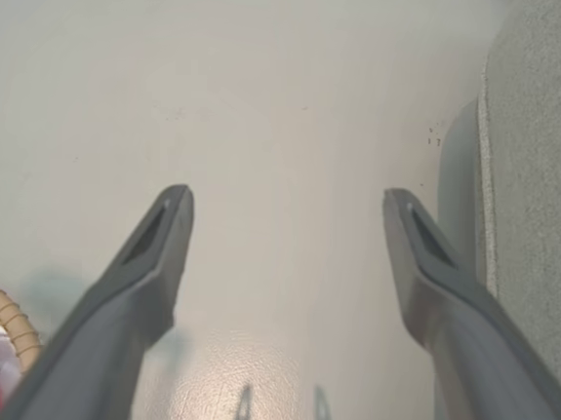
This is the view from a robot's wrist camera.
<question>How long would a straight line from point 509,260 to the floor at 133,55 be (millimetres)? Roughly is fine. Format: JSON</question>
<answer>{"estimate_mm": 431}</answer>
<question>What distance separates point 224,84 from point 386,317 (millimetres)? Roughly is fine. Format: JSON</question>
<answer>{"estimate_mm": 286}</answer>
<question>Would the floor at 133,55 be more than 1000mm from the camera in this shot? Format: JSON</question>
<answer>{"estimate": false}</answer>
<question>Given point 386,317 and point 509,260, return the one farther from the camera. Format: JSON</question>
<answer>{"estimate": "point 386,317"}</answer>
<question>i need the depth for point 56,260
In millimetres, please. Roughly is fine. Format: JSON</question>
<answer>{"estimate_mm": 399}</answer>
